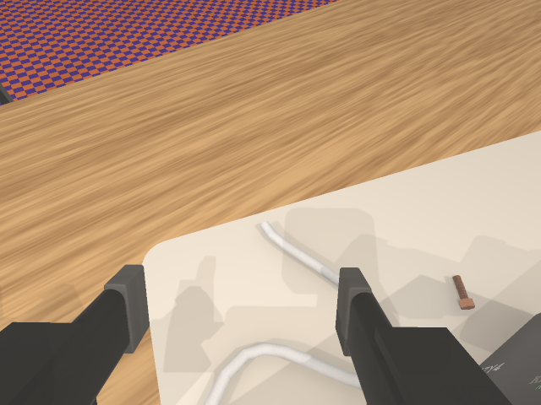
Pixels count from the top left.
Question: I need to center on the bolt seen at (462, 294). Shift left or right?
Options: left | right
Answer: right

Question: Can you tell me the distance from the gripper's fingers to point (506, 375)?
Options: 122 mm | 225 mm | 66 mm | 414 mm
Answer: 122 mm

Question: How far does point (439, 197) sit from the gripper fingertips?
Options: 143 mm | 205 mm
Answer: 205 mm

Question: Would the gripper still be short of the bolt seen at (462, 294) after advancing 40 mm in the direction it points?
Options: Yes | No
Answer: Yes

